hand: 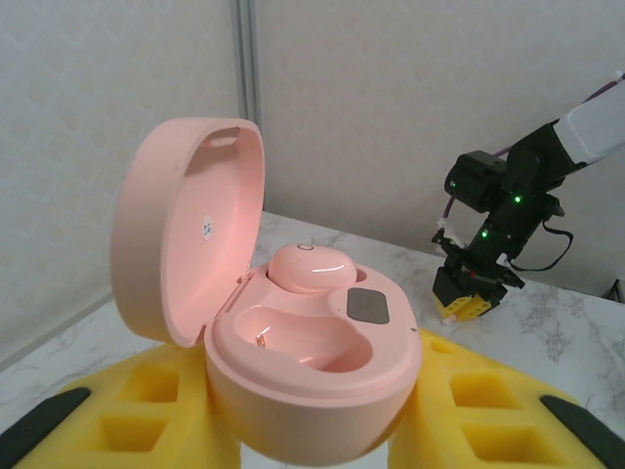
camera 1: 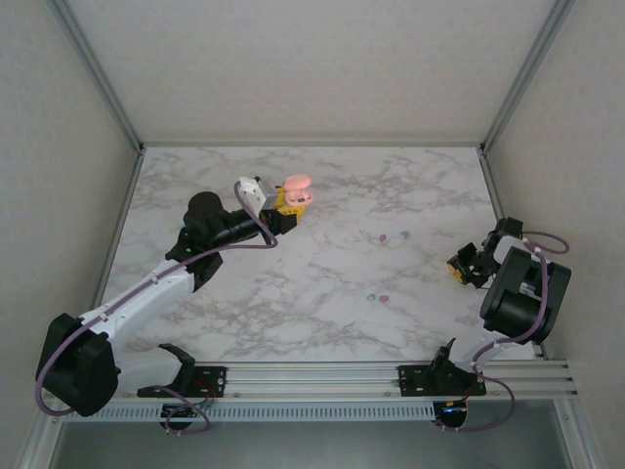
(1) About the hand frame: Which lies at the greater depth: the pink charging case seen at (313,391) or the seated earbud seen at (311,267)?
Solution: The seated earbud is the more distant one.
